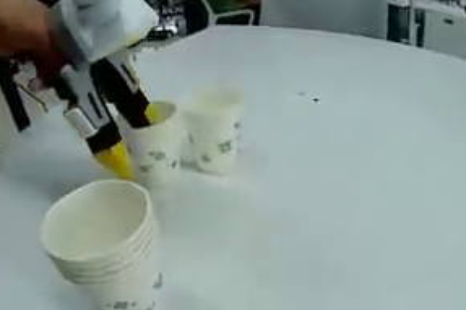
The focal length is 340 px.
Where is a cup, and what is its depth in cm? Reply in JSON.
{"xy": [211, 116], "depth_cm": 35.1}
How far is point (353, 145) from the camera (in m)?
0.42
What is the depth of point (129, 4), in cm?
23.7
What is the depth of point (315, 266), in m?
0.28
